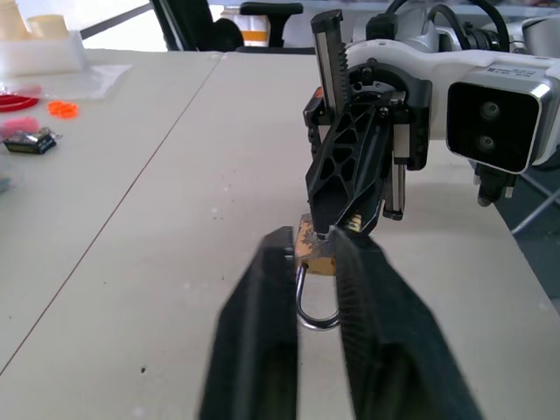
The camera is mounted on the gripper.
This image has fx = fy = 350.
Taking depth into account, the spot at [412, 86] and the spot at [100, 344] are 9.9 inches apart.
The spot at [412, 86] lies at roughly 6.4 inches from the camera.
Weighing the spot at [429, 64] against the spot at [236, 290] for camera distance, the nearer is the spot at [236, 290].
